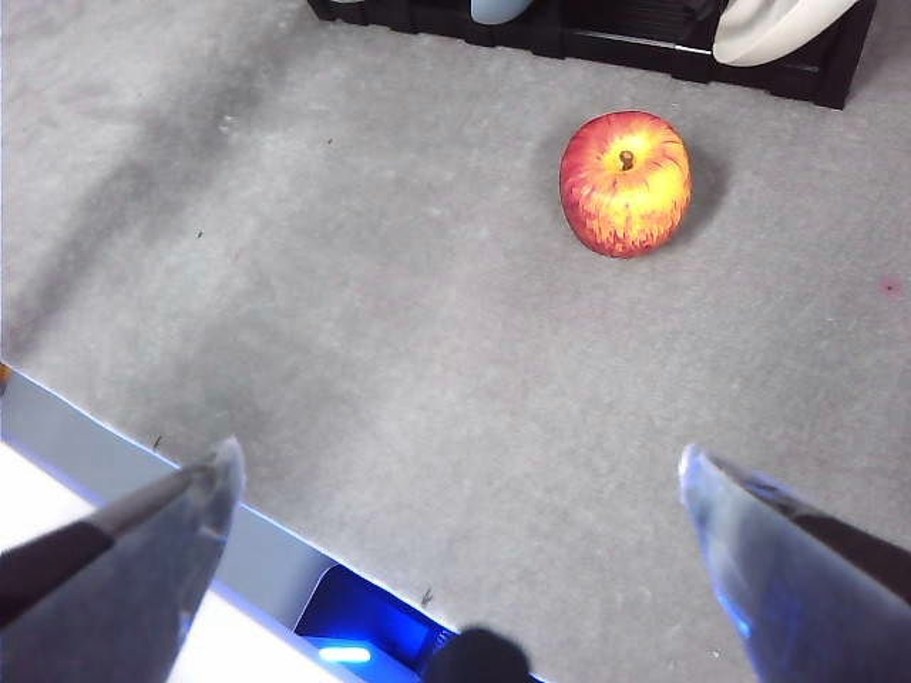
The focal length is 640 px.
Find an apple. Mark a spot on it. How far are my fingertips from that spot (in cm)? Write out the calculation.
Where the fingertips would meet: at (466, 463), depth ≈ 13.4 cm
Apple: at (624, 167), depth ≈ 33.9 cm
Ahead = object depth - fingertip depth = 33.9 - 13.4 = 20.5 cm
Right of the fingertips ≈ 8.3 cm
Down from the fingertips ≈ -11.7 cm
Total distance = √(ahead² + right² + down²) = √(20.5² + 8.3² + (-11.7)²) = 25.0 cm
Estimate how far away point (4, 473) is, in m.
0.474
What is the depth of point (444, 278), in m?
0.414
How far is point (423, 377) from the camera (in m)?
0.395
